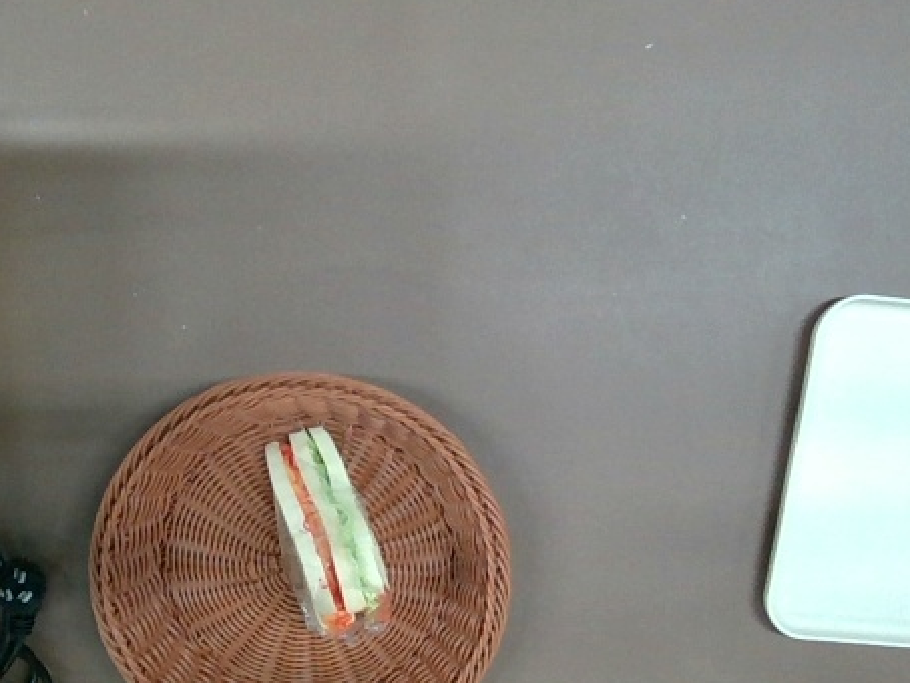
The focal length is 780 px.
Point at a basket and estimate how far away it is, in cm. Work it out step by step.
Location: (183, 621)
Edges: (91, 573), (511, 573)
Size in pixels = 511 - 91 = 420 px
Real size ~ 29.2 cm
Distance = focal length * real size / size in pixels = 780 * 29.2 / 420 = 54.2 cm
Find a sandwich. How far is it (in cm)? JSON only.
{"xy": [328, 535], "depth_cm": 49.3}
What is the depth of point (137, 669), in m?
0.552
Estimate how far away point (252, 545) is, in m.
0.579
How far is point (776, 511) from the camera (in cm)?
59.4
